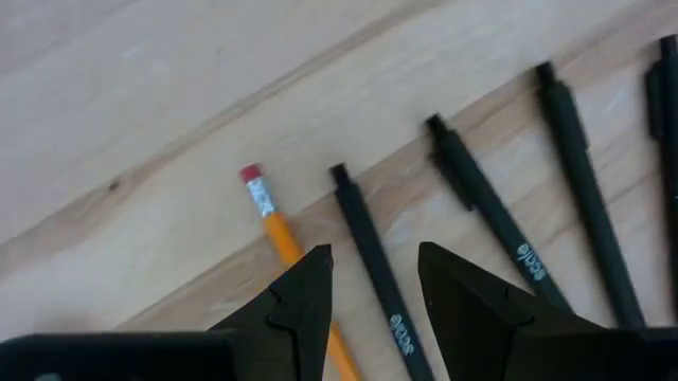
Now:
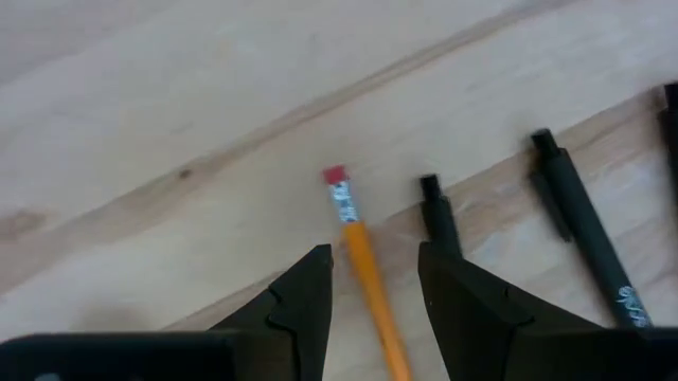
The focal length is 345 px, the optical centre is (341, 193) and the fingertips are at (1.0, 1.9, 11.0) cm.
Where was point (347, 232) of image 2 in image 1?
[267, 224]
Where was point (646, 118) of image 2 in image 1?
[525, 96]
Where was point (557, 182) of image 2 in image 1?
[453, 160]
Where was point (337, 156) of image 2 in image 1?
[253, 155]
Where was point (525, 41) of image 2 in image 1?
[411, 38]
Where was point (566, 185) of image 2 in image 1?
[460, 162]
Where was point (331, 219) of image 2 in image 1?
[252, 214]
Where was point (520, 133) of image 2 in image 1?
[419, 119]
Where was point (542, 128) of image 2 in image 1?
[434, 113]
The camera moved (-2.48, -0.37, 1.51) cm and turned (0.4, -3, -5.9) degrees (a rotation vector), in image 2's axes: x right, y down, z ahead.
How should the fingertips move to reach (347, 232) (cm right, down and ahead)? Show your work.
In image 1: (267, 224)
Lens distortion: small
With the camera's turn undone = (267, 224) rotated by (-0.4, 3, 5.9) degrees = (283, 219)
Shift in x = 283 − 347 = -64 px
Pixels from centre = 283 − 341 = -58 px
Depth = (focal length × move right − pixels from centre × move ahead) ÷ shift = (345 × (-2.48) − (-58) × 1.51) ÷ (-64) = (-855.6 − (-87.58)) ÷ (-64) = -768.02 ÷ (-64) = 12.0 cm
Right of the camera = (x − centre x) × depth ÷ focal length = (347 − 341) × 12.0 ÷ 345 = 0.2 cm
Down from the camera = (y − centre y) × depth ÷ focal length = (232 − 193) × 12.0 ÷ 345 = 1.4 cm
From the fingertips = (right, down, depth) − fingertips = (0.2, 1.4, 12.0) − (1.0, 1.9, 11.0) = (-0.8, -0.5, 1.0) cm
Between the fingers? maybe
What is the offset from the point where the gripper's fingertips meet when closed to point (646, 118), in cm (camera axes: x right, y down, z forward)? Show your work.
In image 1: (525, 96)
Lens distortion: small
With the camera's turn undone = (525, 96) rotated by (-0.4, 3, 5.9) degrees = (558, 117)
Shift in x = 558 − 646 = -88 px
Pixels from centre = 558 − 341 = 217 px
Depth = (focal length × move right − pixels from centre × move ahead) ÷ shift = (345 × (-2.48) − 217 × 1.51) ÷ (-88) = (-855.6 − 327.67) ÷ (-88) = -1183.27 ÷ (-88) = 13.4 cm
Right of the camera ≈ 12.0 cm
Down from the camera ≈ -3.0 cm
From the fingertips = (right, down, depth) − fingertips = (12.0, -3.0, 13.4) − (1.0, 1.9, 11.0) = (11.0, -4.9, 2.4) cm
Between the fingers? no
